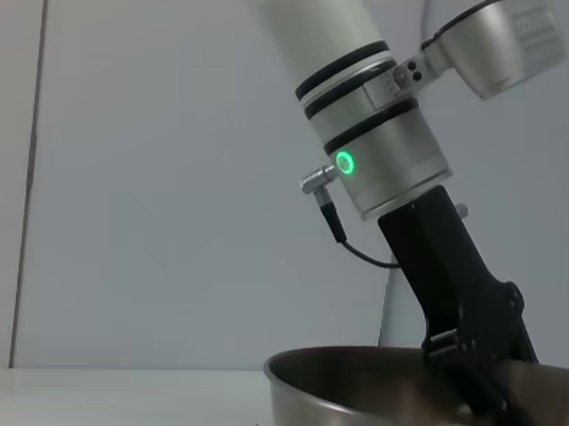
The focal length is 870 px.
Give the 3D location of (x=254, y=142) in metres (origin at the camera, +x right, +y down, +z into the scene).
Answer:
(-0.028, -0.066, 0.820)

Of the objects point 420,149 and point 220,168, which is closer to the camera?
point 420,149

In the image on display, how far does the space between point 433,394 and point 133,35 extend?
41.5cm

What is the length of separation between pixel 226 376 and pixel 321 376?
0.33 m

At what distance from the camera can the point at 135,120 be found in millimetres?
773

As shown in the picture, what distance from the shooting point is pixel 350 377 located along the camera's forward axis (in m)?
0.53

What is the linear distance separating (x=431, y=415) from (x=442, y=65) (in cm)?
20.9

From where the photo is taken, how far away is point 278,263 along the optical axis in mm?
847

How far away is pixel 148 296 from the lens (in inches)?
31.48

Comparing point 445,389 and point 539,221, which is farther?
point 539,221

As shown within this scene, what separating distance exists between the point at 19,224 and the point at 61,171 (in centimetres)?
5.8

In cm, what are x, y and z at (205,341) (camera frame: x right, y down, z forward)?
(-7.5, 12.3, 82.9)

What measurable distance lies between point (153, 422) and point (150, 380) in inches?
4.74

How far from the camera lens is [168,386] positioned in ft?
2.54

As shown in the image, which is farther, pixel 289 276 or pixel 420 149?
pixel 289 276

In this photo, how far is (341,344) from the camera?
0.89m

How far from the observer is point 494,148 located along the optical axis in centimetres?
82.6

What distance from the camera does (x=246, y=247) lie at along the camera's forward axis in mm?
831

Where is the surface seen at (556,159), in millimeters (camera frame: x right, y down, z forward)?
(251, -49, 817)

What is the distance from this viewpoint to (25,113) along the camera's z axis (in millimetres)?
736

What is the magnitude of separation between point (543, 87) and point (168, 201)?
358 mm
